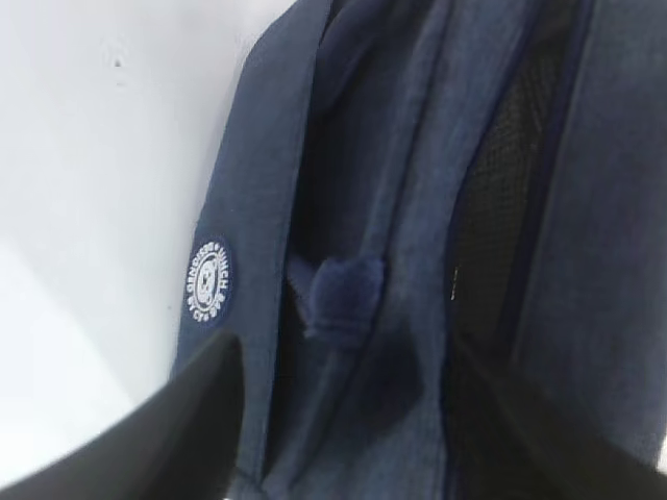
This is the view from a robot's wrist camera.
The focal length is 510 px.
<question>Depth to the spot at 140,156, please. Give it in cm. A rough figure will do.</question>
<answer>28</answer>
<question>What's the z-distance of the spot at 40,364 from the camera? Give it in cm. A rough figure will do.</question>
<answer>24</answer>
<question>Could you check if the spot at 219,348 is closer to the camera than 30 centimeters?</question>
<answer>yes</answer>
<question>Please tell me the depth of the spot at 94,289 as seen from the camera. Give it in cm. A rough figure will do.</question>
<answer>26</answer>
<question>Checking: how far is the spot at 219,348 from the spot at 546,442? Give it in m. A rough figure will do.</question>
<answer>0.07</answer>
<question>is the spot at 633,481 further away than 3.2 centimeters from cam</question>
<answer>yes</answer>
